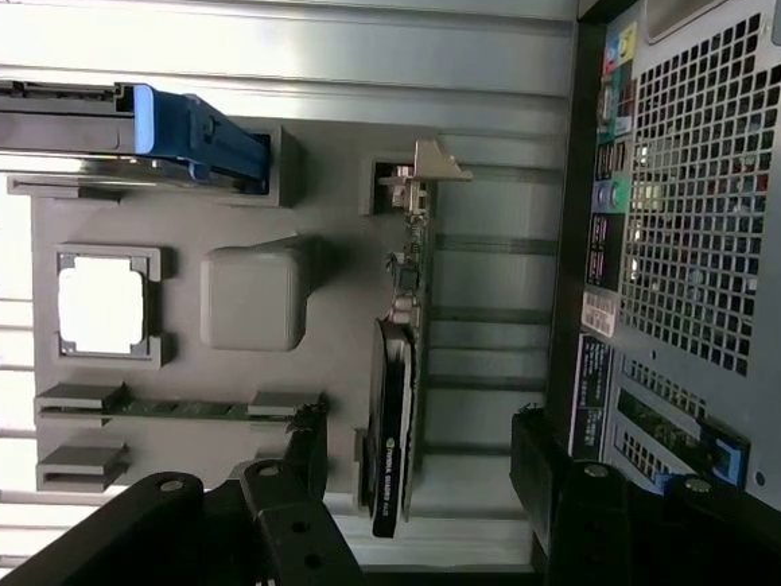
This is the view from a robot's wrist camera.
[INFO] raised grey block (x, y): [249, 298]
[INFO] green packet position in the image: Not found
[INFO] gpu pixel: [393, 410]
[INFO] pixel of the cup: Not in frame
